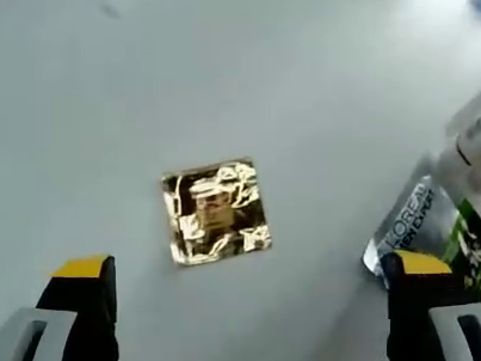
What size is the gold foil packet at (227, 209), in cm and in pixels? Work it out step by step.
Actual size: about 6.1 cm
Edge pixels: (170, 222), (261, 202)
Size in the image = sqrt((261 - 170)^2 + (222 - 202)^2) = 93 px
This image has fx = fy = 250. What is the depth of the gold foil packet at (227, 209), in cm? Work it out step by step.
Depth = focal length * actual size / size in the image = 250 * 6.1 / 93 = 16.4 cm
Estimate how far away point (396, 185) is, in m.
0.17
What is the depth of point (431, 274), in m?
0.07
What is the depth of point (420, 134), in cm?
19.3
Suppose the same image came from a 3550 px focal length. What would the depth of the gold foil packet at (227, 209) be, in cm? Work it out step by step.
Depth = focal length * actual size / size in the image = 3550 * 6.1 / 93 = 232.8 cm
